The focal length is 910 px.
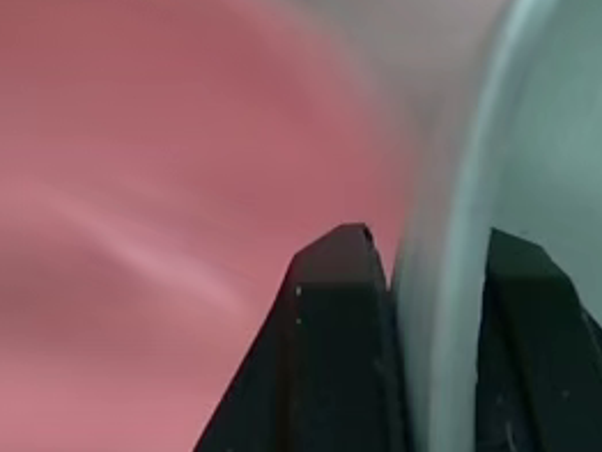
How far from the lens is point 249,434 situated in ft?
0.22

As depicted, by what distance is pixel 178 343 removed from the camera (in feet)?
0.64

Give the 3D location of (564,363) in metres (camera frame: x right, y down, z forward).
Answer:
(0.019, 0.010, 0.067)

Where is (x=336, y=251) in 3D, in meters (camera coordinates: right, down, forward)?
(0.003, 0.002, 0.080)

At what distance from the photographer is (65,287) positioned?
0.617 ft

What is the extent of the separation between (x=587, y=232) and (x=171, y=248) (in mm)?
109

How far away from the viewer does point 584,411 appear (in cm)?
6.5

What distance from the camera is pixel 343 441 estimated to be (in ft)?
0.21

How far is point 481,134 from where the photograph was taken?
6.6 cm

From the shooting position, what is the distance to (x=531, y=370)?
0.07m

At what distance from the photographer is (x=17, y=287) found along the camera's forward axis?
184 millimetres

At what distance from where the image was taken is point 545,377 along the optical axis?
6.6 centimetres

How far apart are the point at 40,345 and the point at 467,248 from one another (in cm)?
13.5

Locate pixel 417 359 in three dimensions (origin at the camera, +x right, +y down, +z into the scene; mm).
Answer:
(9, 10, 70)

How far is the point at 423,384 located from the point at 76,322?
132 mm
